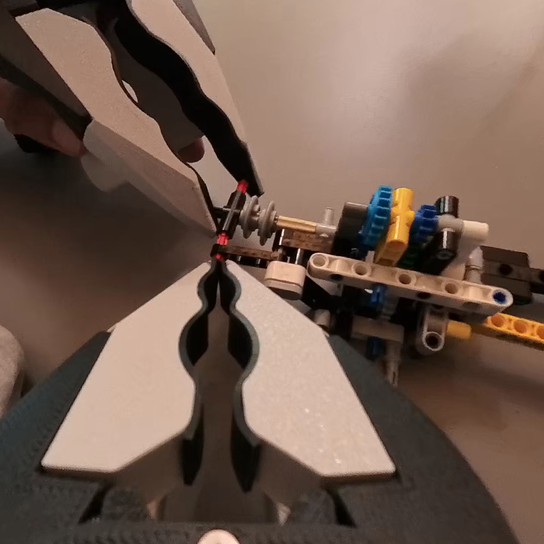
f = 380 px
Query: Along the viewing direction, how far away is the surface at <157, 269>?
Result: 0.190 metres
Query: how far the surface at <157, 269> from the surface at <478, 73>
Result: 0.252 metres
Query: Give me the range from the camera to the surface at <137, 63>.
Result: 0.172 metres
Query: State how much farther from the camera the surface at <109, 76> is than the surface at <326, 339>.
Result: 0.042 metres
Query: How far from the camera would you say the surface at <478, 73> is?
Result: 0.282 metres
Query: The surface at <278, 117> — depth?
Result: 0.253 metres
